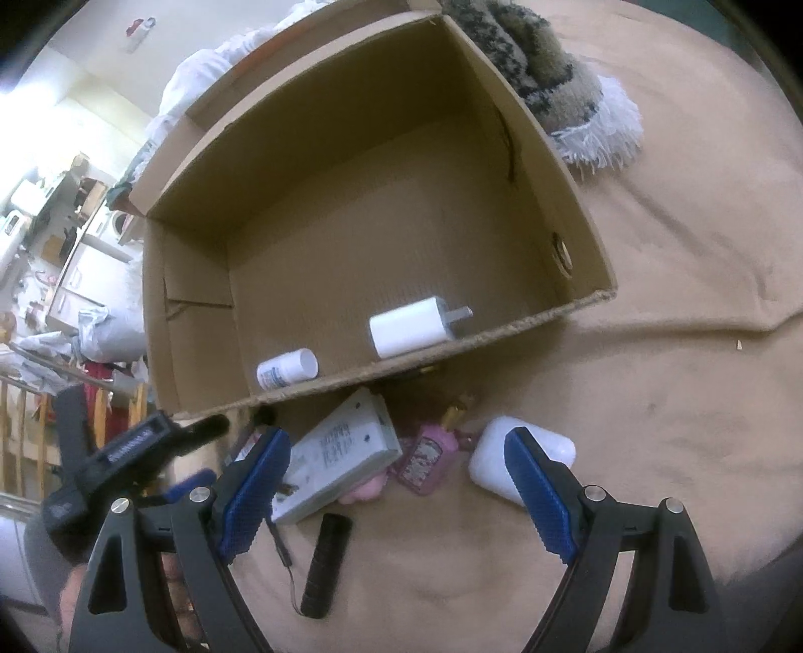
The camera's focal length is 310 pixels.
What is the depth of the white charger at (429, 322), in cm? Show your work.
True size ≈ 6.1 cm
Endpoints: (372, 341), (470, 309)
Size in pixels = √((470 − 372)² + (341 − 309)²) = 103 px
Distance = focal length × true size ÷ size in pixels = 310 × 6.1 ÷ 103 = 18.4 cm
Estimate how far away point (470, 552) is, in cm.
15.2
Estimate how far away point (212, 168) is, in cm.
17.8
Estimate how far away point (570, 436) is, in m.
0.151
